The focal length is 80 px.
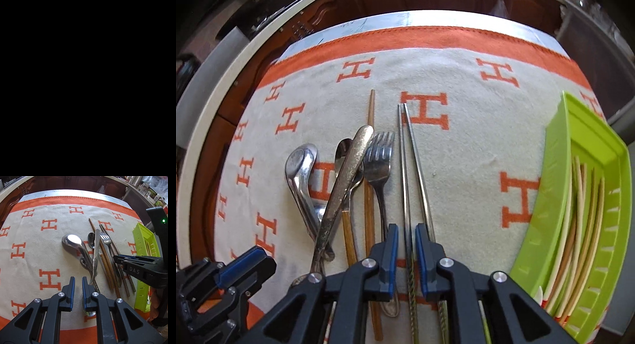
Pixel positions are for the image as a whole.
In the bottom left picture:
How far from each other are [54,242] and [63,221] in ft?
0.24

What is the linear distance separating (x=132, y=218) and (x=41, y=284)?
0.46m

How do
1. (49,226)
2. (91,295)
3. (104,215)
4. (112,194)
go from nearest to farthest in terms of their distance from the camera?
(91,295)
(49,226)
(104,215)
(112,194)

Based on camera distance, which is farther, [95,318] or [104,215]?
[104,215]

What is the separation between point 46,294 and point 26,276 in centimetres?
6.1

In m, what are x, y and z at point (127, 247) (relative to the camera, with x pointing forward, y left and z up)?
(0.224, -0.138, 0.037)

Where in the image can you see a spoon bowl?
[89,312]

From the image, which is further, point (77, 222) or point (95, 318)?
point (77, 222)

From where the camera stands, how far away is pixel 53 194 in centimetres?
25.7

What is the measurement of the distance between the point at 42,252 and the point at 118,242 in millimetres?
212

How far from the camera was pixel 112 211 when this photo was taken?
0.28 m

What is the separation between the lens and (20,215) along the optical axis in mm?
184

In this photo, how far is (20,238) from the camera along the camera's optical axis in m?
0.16

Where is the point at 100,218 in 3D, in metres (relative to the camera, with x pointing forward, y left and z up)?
(0.240, -0.056, 0.139)

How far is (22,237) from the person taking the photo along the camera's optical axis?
163 mm

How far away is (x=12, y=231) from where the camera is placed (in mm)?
160

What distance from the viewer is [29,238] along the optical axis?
167 millimetres

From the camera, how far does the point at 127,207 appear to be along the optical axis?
1.163 ft
